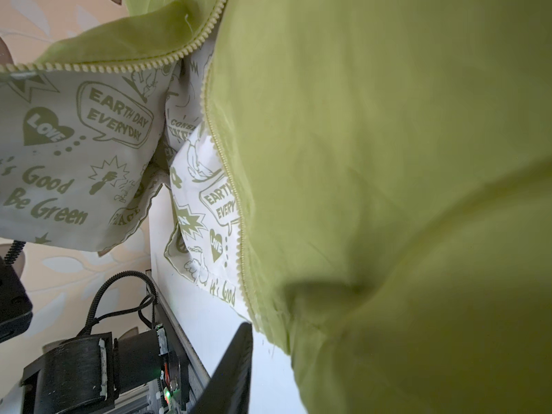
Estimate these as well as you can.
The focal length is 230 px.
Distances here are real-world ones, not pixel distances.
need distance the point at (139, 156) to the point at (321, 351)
~22cm

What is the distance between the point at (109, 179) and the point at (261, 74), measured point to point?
~18cm

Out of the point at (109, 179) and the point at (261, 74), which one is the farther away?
the point at (109, 179)

